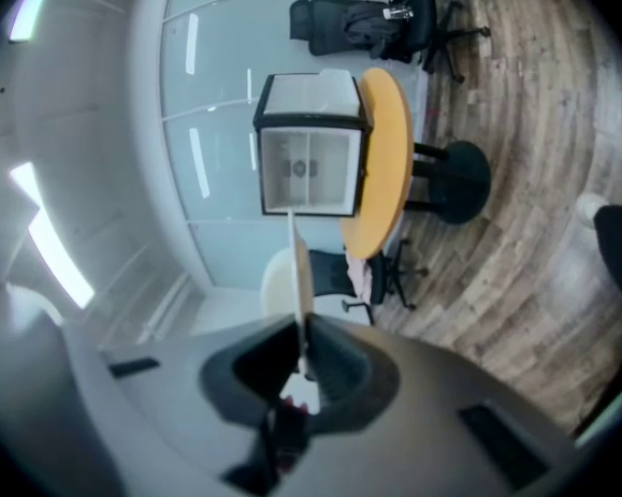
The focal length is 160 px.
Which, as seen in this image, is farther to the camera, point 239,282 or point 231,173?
point 239,282

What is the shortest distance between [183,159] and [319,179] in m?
1.324

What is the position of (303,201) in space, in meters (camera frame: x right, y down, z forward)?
(-0.040, -0.261, 0.867)

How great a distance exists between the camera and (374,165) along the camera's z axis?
1.808 ft

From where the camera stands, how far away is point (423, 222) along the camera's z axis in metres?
1.212

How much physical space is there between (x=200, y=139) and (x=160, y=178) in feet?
2.197

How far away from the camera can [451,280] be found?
91.5cm

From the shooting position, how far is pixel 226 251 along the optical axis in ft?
5.728

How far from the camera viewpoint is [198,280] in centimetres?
206.0

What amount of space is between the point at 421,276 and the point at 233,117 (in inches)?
79.07

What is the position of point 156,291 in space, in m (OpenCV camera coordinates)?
(-2.320, 0.696, 1.837)

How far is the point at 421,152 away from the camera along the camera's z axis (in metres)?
0.880

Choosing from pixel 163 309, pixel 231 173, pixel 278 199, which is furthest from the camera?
pixel 163 309

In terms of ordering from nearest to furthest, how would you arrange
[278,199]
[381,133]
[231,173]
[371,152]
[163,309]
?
1. [381,133]
2. [371,152]
3. [278,199]
4. [231,173]
5. [163,309]

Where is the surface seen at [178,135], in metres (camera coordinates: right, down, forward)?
(-1.164, -0.986, 0.979)

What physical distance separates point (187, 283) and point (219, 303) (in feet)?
1.824

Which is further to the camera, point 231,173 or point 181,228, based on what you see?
point 181,228

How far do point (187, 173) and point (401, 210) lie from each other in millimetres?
1721

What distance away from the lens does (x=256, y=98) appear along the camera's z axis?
879 mm

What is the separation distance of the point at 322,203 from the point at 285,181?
9.60 inches

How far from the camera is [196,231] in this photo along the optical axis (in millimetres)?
1579

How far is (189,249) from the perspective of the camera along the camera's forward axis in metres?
1.728

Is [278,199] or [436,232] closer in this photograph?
[278,199]
